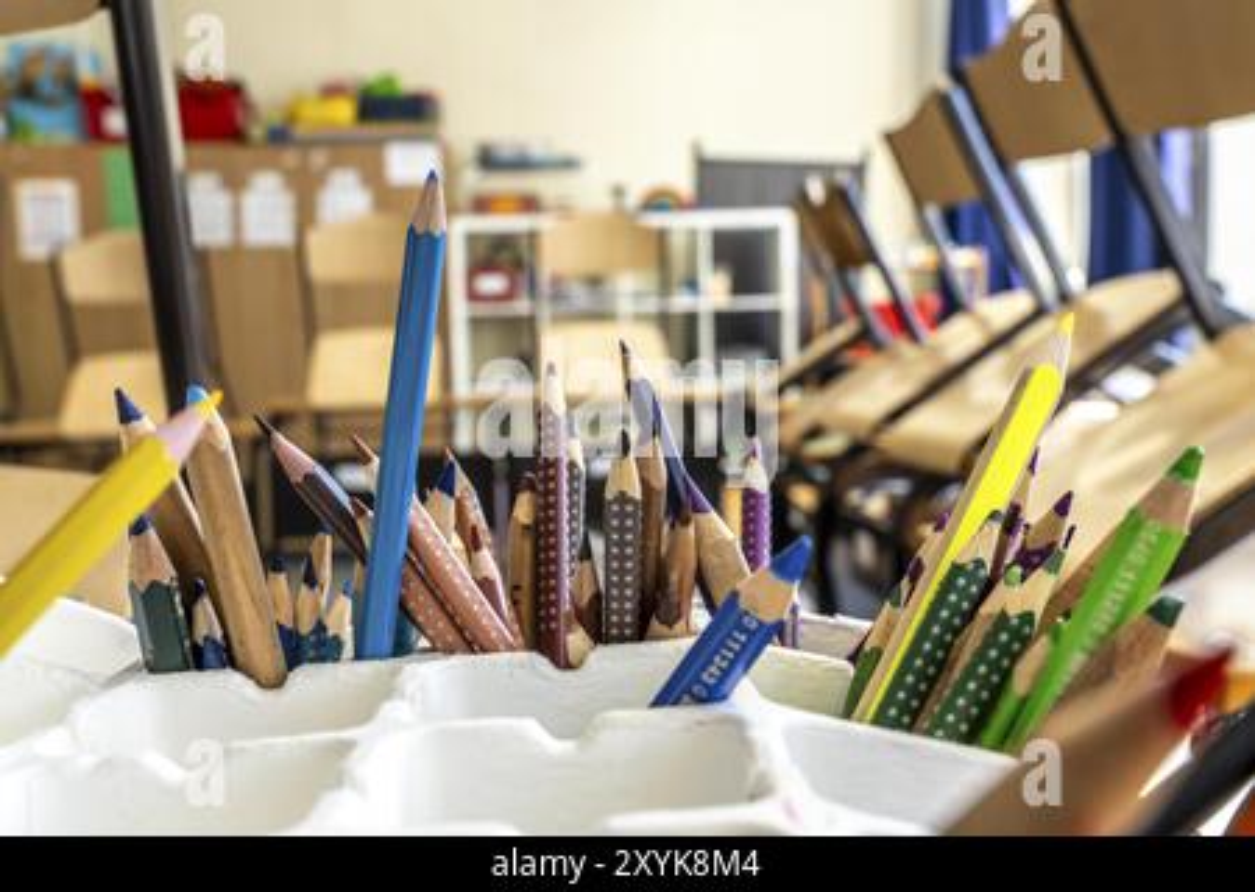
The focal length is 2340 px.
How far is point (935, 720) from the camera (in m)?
0.592
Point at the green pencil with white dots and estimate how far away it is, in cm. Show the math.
Position in the image: (938, 628)
Endpoints: (888, 726), (999, 511)
Size in pixels = √((999 − 888)² + (726 − 511)²) = 242 px
Actual size ≈ 6.2 cm
Depth = focal length × actual size ÷ size in pixels = 2340 × 6.2 ÷ 242 = 60.0 cm
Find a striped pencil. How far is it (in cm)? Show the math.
Position in the image: (405, 422)
Endpoints: (372, 656), (433, 171)
Size in pixels = √((433 − 372)² + (656 − 171)²) = 489 px
Actual size ≈ 12.5 cm
Depth = focal length × actual size ÷ size in pixels = 2340 × 12.5 ÷ 489 = 59.8 cm
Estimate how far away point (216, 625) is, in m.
0.615
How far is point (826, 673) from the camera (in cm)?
61.5
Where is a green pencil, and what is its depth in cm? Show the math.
Position in the image: (1116, 586)
Endpoints: (1010, 751), (1200, 450)
Size in pixels = √((1200 − 1010)² + (751 − 450)²) = 356 px
Actual size ≈ 8.8 cm
Depth = focal length × actual size ÷ size in pixels = 2340 × 8.8 ÷ 356 = 57.8 cm
